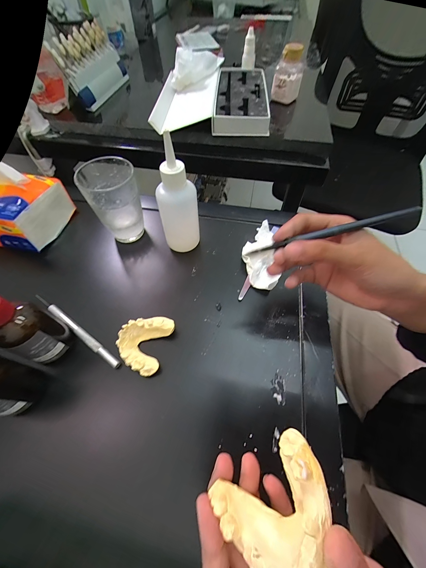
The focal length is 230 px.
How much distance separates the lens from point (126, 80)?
1.626ft

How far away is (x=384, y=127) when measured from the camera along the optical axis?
36.33 inches

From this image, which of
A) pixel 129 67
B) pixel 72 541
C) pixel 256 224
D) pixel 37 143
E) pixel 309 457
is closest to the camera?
pixel 309 457

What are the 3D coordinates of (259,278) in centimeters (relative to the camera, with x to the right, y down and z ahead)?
(6.0, -0.7, 29.9)

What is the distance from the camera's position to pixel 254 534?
0.12 metres

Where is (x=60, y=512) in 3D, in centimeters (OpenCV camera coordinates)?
(-14.4, 21.6, 21.9)

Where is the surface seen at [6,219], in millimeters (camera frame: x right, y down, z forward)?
(-249, -77, 279)

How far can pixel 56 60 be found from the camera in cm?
36.0

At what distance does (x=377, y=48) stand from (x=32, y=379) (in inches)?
50.36

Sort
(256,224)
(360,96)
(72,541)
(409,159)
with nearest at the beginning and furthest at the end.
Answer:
(72,541)
(256,224)
(360,96)
(409,159)

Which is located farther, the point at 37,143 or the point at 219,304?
the point at 37,143

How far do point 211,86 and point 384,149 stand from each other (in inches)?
35.33

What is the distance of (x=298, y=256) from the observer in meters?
0.20

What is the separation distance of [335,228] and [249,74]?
0.44 metres

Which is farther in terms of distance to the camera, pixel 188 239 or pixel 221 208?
pixel 221 208

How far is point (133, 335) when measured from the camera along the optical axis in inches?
9.98

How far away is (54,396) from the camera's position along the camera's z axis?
251 mm

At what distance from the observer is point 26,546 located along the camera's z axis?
7.47 inches

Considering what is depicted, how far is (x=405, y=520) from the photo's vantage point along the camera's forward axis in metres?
0.23

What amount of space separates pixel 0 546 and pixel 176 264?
0.978ft

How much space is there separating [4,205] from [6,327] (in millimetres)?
181

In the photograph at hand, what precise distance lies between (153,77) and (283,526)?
1.12 meters

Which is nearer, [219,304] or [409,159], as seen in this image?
[219,304]
